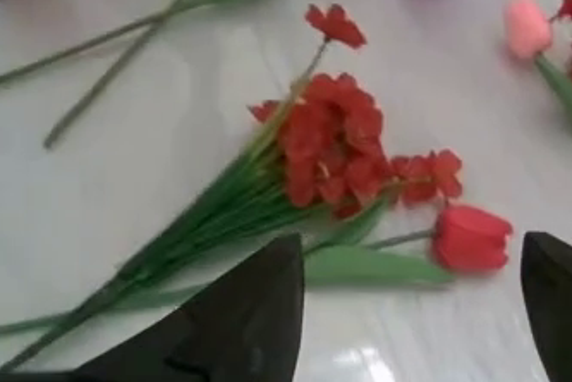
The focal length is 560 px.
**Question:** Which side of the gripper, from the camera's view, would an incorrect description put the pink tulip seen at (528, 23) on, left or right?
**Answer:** left

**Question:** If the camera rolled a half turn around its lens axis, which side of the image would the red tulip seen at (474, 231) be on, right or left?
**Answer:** left

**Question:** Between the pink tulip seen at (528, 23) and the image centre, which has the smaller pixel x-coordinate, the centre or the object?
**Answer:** the centre

